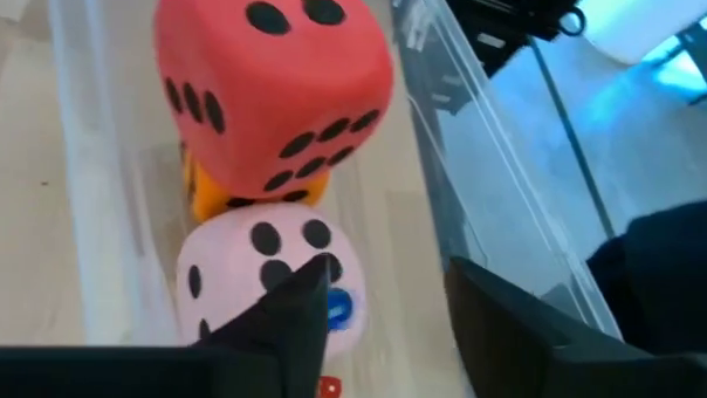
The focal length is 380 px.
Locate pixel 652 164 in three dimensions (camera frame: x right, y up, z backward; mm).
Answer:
(1776, 205, -2247)

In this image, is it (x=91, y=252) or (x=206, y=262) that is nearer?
(x=206, y=262)

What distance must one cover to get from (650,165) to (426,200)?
251.1 centimetres

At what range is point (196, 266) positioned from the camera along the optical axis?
0.188 metres

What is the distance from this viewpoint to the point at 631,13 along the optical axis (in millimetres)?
2378

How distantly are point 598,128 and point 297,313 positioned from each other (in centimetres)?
253.3

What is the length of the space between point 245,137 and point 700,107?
12.819 ft

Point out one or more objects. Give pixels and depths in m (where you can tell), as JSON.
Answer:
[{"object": "orange die", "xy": [210, 193]}, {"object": "red die", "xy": [269, 87], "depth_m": 0.133}]

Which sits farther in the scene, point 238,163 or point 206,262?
point 206,262

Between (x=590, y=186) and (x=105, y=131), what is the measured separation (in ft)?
6.865

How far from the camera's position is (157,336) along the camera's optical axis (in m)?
0.229

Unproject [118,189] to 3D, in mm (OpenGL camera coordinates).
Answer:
(-160, 7, -255)

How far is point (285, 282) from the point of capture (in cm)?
8.6

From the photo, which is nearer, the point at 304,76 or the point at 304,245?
the point at 304,76

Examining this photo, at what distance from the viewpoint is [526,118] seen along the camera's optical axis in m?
1.882

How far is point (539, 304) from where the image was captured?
0.075 metres

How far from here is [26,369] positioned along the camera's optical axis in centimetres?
3.6

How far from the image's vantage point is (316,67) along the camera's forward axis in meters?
0.141
